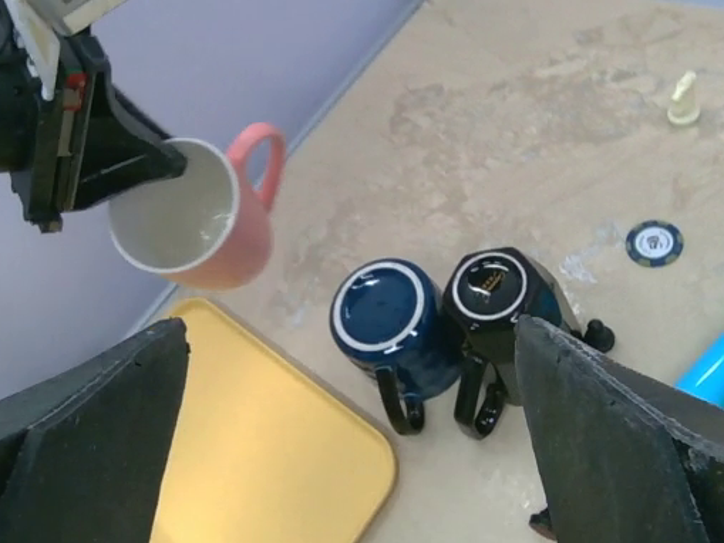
Could you check if pixel column 433, row 50 is closer to the camera than 1.4 m?
A) No
B) Yes
=> B)
What's the depth to pixel column 431, row 286?
A) 0.440 m
B) 0.048 m
C) 0.210 m
D) 0.100 m
=> A)
Verify: pixel column 377, row 478 has smaller depth from the camera than pixel column 514, row 174.
A) No
B) Yes
=> B)
please estimate depth for pixel column 354, row 78
A) 1.208 m
B) 0.719 m
=> B)
what is distance of pixel column 625, row 64 to the camera
A) 0.116 m
B) 0.561 m
C) 0.255 m
=> B)
What's the 3D distance pixel column 431, row 286 to pixel column 433, row 50?
A) 0.528 m
B) 0.353 m
=> B)
Q: distance between pixel column 354, row 78 and pixel column 326, row 472?
A) 0.927 m
B) 0.448 m
C) 1.917 m
D) 0.217 m
=> B)
